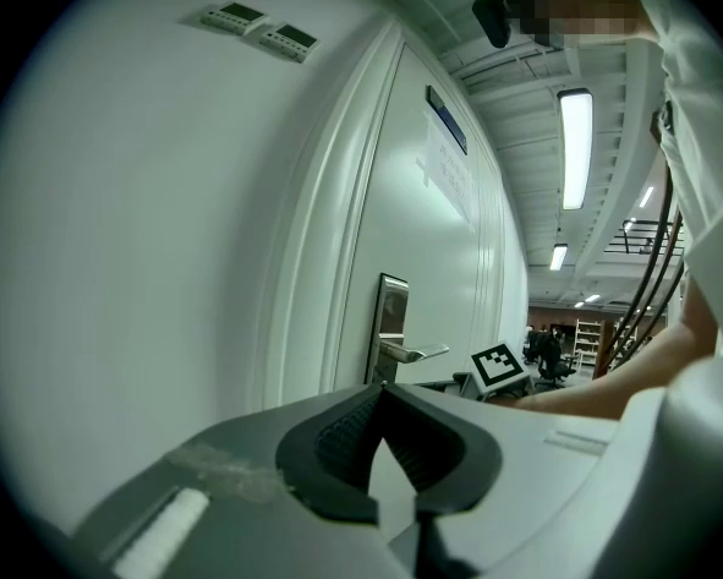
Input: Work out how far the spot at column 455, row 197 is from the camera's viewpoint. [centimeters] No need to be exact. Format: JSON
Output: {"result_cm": 49}
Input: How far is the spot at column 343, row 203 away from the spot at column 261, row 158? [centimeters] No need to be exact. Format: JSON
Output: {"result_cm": 12}
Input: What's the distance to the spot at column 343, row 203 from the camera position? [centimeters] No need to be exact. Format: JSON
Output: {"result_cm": 24}
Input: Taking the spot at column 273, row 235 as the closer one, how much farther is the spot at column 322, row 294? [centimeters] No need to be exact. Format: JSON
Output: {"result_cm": 4}
